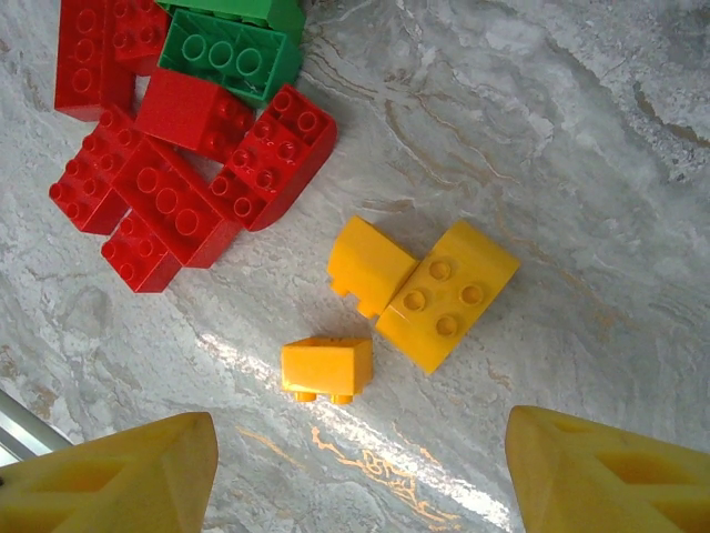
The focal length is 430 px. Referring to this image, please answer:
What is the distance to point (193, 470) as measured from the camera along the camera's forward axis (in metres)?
0.083

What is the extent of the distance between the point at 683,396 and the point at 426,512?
116 mm

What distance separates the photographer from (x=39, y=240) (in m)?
0.259

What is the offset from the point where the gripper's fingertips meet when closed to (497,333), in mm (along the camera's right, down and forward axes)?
(60, -7, 94)

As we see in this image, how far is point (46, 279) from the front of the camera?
0.257 m

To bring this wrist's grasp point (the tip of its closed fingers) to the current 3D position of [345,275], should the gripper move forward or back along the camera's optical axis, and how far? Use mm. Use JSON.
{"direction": "forward", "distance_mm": 90}

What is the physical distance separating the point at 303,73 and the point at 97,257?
6.13 inches

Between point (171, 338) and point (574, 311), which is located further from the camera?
point (171, 338)

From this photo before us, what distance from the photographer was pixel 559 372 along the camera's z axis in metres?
0.180

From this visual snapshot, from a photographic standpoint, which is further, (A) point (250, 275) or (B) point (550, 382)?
(A) point (250, 275)

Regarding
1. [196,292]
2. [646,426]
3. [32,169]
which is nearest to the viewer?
[646,426]

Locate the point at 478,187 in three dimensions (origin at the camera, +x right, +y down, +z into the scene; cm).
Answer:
(5.4, -3.5, 19.2)

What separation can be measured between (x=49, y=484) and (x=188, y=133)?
0.165 metres

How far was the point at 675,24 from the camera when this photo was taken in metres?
0.174

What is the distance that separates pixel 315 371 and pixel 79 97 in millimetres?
196

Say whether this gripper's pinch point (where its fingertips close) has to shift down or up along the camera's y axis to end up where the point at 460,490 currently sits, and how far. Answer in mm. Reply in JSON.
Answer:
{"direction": "down", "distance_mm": 62}

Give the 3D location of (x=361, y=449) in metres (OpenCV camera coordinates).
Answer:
(0.002, 0.085, 0.201)

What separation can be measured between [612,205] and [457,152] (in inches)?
2.68

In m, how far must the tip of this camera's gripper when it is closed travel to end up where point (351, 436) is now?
0.118

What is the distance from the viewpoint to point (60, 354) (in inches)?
9.89

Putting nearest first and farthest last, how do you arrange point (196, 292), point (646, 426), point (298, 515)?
point (646, 426)
point (298, 515)
point (196, 292)

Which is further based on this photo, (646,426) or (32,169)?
(32,169)

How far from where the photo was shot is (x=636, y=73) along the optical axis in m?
0.177

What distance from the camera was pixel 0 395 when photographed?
262 mm

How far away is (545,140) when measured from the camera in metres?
0.185

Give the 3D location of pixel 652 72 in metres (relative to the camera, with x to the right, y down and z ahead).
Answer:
(0.121, -0.079, 0.175)

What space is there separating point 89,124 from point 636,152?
0.285m
